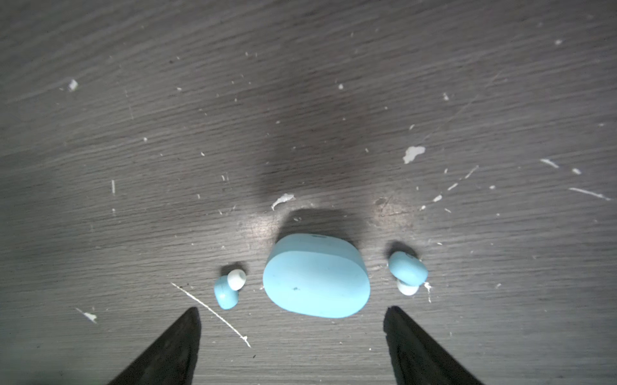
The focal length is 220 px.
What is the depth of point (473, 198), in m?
0.116
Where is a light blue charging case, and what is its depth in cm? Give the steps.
Location: (316, 276)
Edges: (265, 268), (369, 282)
Apparent size = √((369 − 265)² + (282 − 268)²) = 105 px
Actual size ≈ 5.6 cm
Depth = focal length × actual size ÷ apparent size = 220 × 5.6 ÷ 105 = 11.7 cm
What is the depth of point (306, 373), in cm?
17.7
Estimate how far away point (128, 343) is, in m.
0.195
